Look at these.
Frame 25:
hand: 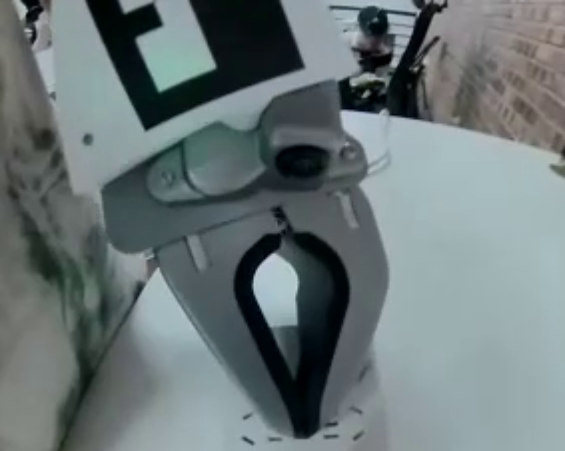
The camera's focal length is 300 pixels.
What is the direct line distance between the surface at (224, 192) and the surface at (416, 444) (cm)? The vector from the surface at (224, 192) to the surface at (416, 444) has a length of 17.0 centimeters.
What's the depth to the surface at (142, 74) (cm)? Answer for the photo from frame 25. The distance between the camera and the surface at (142, 74) comes out to 10.6 centimeters.
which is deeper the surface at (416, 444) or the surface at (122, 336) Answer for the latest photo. When the surface at (416, 444) and the surface at (122, 336) are compared by camera distance, the farther is the surface at (122, 336).
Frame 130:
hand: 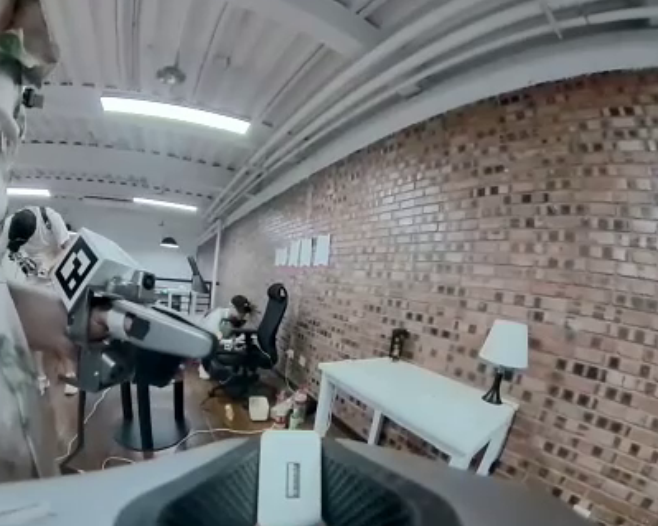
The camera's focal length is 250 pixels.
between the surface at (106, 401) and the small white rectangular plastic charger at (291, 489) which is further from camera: Of the pair the surface at (106, 401) and the small white rectangular plastic charger at (291, 489), the one farther out is the surface at (106, 401).
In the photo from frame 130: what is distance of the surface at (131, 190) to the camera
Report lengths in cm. The distance between the lens and the surface at (131, 190) is 425.5 centimeters.
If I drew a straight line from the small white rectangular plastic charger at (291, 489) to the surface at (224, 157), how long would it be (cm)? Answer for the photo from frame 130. Straight-line distance, the small white rectangular plastic charger at (291, 489) to the surface at (224, 157): 433.5 centimeters.
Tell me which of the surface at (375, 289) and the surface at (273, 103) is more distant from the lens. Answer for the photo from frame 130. Of the surface at (375, 289) and the surface at (273, 103), the more remote from the camera is the surface at (273, 103).
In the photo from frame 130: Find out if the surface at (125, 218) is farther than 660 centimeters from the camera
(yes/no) no
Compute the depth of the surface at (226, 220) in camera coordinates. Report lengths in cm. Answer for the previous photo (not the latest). Seen from the camera, the surface at (226, 220) lies at a depth of 13.3 centimeters.
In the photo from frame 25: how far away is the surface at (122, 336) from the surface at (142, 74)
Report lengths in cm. The surface at (142, 74) and the surface at (122, 336) are 20.6 centimeters apart.
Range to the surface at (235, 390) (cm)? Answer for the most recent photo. The surface at (235, 390) has a depth from the camera of 192.9 centimeters.
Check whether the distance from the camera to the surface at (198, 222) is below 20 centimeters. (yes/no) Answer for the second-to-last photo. yes
